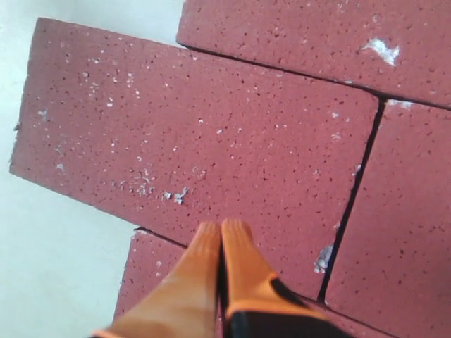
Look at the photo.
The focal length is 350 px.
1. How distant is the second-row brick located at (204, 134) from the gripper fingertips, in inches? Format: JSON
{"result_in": 4.1}
